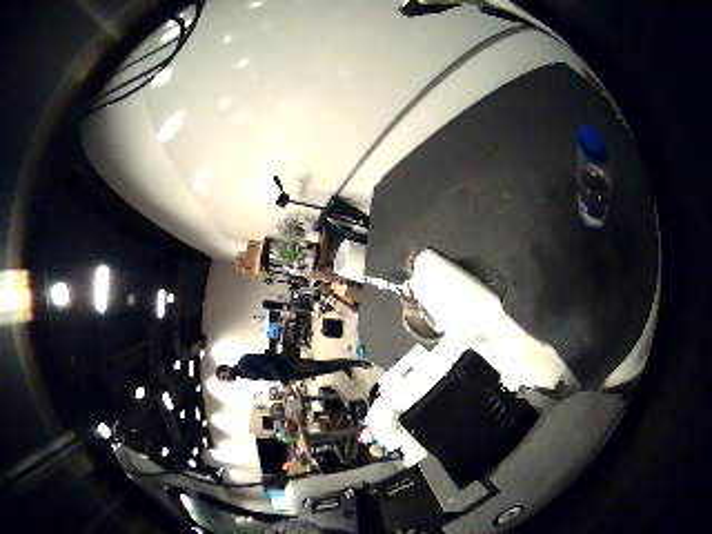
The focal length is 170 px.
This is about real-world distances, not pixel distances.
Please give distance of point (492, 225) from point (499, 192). 77 mm
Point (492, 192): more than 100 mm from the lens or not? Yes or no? yes
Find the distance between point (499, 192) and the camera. 282 mm
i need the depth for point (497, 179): 283 mm
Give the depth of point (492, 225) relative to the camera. 298 mm
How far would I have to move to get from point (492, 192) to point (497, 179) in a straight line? 34 mm
